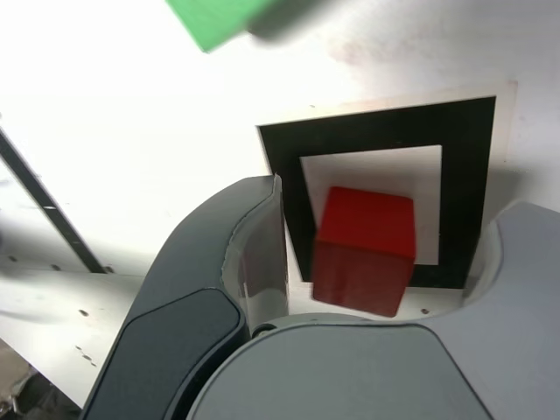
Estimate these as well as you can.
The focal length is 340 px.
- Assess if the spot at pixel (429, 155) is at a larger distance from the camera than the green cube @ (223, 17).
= Yes.
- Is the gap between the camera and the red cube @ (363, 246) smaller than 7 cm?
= No.
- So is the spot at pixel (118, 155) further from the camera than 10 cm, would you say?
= Yes.
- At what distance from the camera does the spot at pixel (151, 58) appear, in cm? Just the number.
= 15.5
